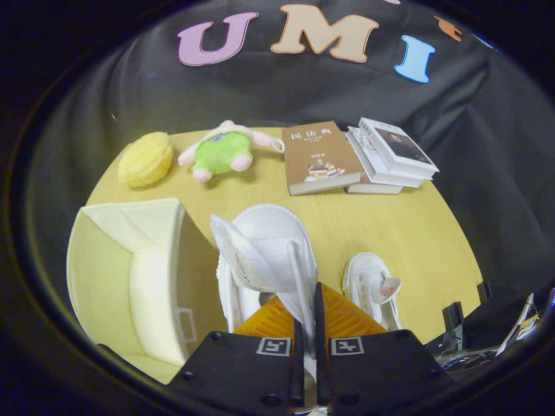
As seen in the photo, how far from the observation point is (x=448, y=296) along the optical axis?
0.841ft

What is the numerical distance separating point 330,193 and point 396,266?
24.3 cm

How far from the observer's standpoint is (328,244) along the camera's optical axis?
354mm

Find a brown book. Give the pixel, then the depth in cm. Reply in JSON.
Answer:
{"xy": [319, 157], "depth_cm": 43.0}

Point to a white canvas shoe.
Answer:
(264, 248)

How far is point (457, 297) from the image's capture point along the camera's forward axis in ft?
0.814

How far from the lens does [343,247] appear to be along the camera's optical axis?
1.148 ft

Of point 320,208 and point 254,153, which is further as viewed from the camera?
point 254,153

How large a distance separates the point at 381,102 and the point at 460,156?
0.559 metres

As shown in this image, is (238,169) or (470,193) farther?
(470,193)

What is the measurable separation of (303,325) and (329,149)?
448 millimetres

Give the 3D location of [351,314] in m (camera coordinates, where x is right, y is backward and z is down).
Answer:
(0.040, -0.087, 0.070)

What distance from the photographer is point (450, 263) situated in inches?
12.14

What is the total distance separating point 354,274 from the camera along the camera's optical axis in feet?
0.875

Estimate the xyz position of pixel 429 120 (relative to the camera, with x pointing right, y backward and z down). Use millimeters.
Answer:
(728, -618, -531)

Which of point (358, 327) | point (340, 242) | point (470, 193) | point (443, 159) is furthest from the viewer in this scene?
point (443, 159)

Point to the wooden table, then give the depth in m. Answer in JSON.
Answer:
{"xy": [389, 226], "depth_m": 0.381}

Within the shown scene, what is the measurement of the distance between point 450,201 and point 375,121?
718 millimetres

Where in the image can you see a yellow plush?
(145, 159)

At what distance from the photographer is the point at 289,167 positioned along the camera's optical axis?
0.429 m

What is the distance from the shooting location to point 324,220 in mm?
386

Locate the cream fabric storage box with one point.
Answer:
(129, 277)
